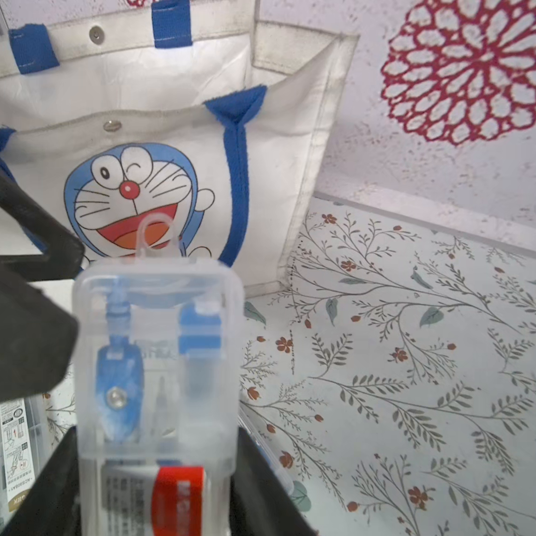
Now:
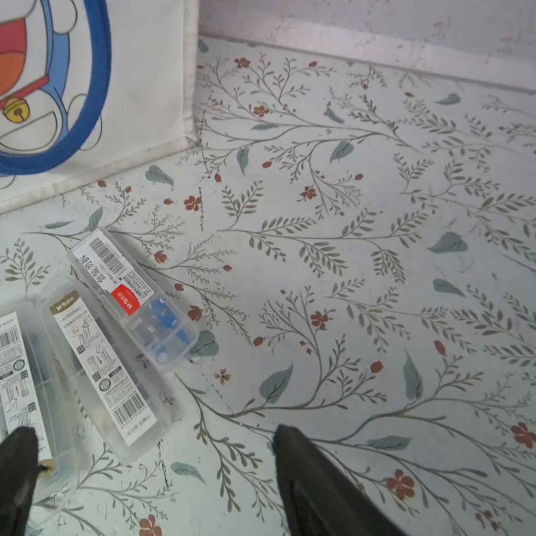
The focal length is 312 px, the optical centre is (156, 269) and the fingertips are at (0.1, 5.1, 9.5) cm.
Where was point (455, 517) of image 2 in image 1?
out of view
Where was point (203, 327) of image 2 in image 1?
[295, 477]
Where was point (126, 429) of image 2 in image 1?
out of view
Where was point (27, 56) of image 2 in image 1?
[171, 225]
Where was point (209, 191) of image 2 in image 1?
[300, 335]
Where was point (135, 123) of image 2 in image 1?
[239, 269]
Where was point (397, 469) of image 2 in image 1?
out of view
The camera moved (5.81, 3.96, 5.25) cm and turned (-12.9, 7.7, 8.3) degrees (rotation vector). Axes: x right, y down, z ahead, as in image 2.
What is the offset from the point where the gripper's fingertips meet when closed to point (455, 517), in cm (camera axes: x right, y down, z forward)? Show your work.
Match in image 1: out of view, so can't triangulate
Depth ≈ 19.4 cm
Right of the camera ≈ 18.6 cm
Down from the camera ≈ 14.4 cm
From the fingertips = (right, down, depth) - fingertips = (18.6, 14.4, 19.4) - (0.1, 5.1, 9.5) = (18.5, 9.3, 9.9) cm
Would closing now pinch that exact spot? no
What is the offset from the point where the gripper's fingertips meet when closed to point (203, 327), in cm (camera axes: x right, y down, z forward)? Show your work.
Match in image 1: (295, 477)
Lens distortion: small
With the camera's turn undone = (295, 477) rotated by (12.9, -7.7, -8.3) degrees = (255, 365)
Disparity in x = 255 - 203 = 52 px
Pixels from centre = 255 - 156 = 99 px
Depth = (focal length · move right - pixels from centre · move ahead) / disparity = (312 · 5.81 - 99 · 5.25) / 52 = (1812.72 - 519.75) / 52 = 1292.97 / 52 = 24.9 cm
Right of the camera ≈ 3.8 cm
Down from the camera ≈ 4.3 cm
From the fingertips = (right, down, depth) - fingertips = (3.8, 4.3, 24.9) - (0.1, 5.1, 9.5) = (3.7, -0.8, 15.4) cm
Would closing now pinch that exact spot? no
